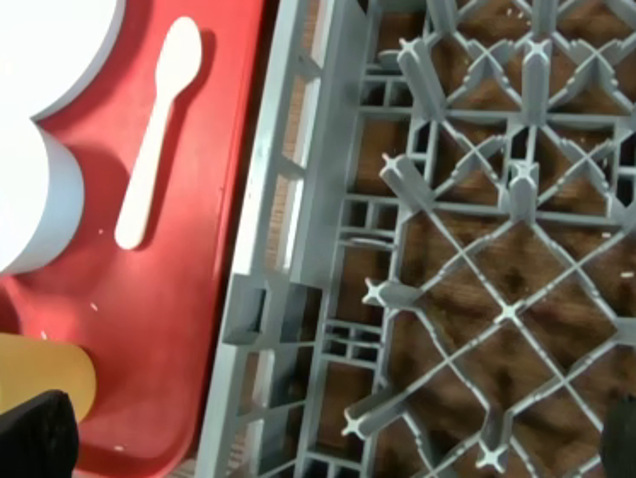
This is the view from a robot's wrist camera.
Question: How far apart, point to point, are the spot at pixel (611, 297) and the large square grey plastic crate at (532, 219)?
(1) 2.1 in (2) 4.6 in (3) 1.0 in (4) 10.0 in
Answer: 1

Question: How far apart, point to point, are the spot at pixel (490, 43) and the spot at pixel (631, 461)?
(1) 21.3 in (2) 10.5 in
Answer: 2

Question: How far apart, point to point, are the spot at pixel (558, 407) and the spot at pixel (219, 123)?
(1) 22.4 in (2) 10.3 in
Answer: 2

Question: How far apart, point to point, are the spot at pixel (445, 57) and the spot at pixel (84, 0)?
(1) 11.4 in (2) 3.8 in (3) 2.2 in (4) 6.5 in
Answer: 1

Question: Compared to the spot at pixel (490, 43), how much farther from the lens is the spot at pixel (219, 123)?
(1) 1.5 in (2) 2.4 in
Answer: 2

